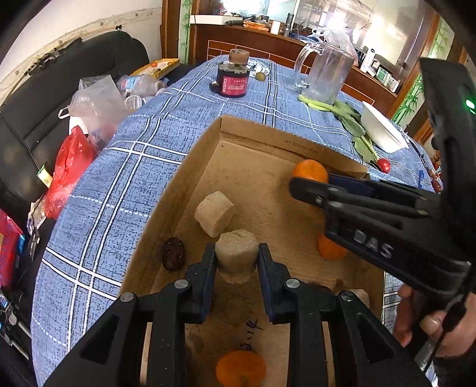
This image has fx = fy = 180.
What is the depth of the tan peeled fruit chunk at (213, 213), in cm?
14.7
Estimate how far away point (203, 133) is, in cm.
17.4
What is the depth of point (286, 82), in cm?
37.8
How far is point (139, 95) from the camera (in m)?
0.631
